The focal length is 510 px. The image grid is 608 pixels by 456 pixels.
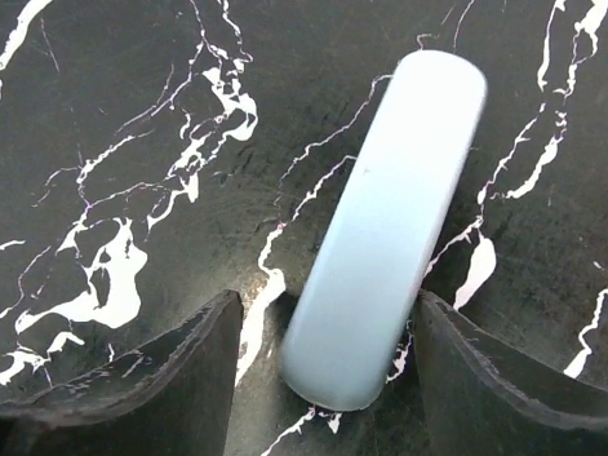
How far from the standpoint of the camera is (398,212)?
130 millimetres

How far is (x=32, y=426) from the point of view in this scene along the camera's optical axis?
4.7 centimetres

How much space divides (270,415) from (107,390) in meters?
0.104

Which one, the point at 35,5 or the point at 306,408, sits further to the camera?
the point at 35,5

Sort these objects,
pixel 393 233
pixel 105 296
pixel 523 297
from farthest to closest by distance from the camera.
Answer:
pixel 105 296 → pixel 523 297 → pixel 393 233

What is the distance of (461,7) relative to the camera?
18.2 centimetres

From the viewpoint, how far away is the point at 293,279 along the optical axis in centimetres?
17.9

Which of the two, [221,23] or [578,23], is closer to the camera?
[578,23]

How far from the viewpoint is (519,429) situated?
0.064m

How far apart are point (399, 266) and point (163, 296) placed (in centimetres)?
9.6

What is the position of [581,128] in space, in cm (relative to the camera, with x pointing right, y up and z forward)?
(9.6, 3.5, 17.0)

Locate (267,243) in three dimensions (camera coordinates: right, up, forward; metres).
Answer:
(-0.013, -0.006, 0.182)

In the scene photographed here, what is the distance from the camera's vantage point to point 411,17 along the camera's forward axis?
0.184m

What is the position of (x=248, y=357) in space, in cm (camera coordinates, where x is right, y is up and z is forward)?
(-1.9, -4.6, 17.8)

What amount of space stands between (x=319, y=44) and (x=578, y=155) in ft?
0.330

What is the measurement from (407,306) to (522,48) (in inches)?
4.30

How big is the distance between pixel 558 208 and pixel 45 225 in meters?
0.187

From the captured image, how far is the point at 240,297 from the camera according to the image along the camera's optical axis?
18.1cm

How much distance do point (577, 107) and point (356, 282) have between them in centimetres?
10.7

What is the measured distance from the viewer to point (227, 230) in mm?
185

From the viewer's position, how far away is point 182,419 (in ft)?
0.299

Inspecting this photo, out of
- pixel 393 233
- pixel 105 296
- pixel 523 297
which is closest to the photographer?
pixel 393 233
